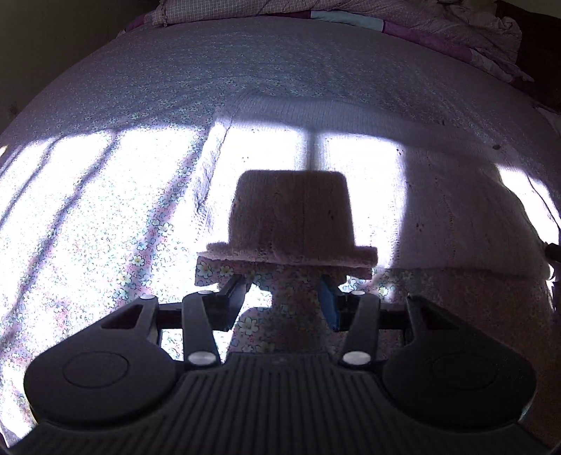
the spot at (x=173, y=352) depth estimate (millimeters): 139
larger camera distance the spot at (x=122, y=195) or the spot at (x=281, y=50): spot at (x=281, y=50)
estimated 3D distance, the spot at (x=398, y=227) to the spot at (x=310, y=121) (millimeters): 158
the spot at (x=411, y=293) depth estimate (millimeters): 175
the spot at (x=398, y=227) depth estimate (millimeters): 208
